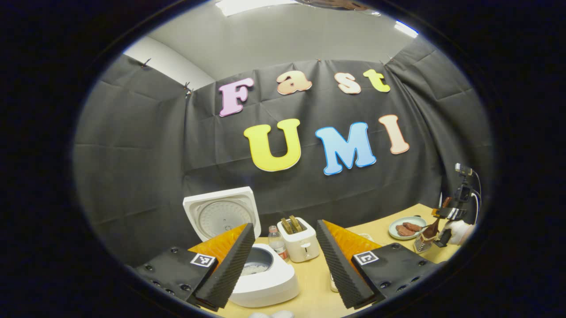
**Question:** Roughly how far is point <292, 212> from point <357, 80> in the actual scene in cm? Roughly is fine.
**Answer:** 123 cm.

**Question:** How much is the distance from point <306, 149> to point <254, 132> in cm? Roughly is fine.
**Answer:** 35 cm.

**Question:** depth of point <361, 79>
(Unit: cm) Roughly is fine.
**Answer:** 84 cm.

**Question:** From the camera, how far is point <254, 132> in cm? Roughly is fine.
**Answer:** 89 cm.

